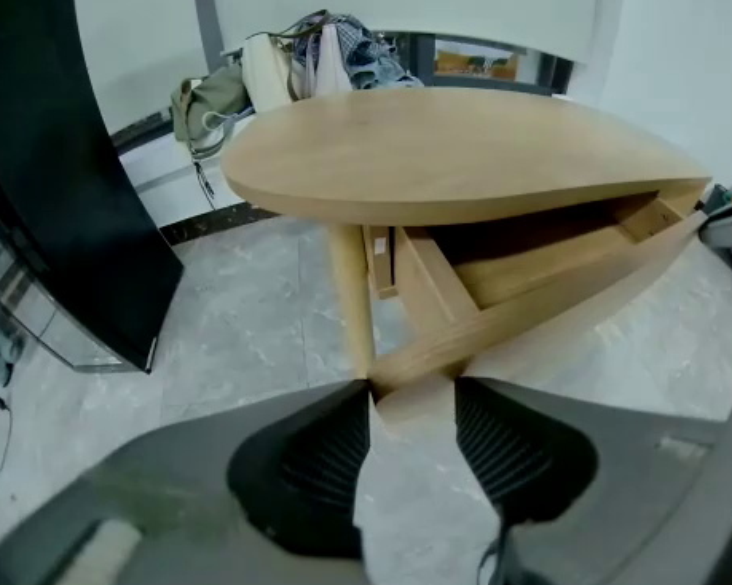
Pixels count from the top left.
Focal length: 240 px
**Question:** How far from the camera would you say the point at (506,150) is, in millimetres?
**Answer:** 141 millimetres

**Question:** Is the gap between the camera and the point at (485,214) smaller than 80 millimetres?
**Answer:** no

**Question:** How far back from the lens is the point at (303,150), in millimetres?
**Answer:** 164 millimetres

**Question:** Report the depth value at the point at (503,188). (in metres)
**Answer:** 0.108 metres

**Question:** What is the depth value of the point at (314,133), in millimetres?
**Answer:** 194 millimetres

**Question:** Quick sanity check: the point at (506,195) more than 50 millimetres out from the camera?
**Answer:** yes

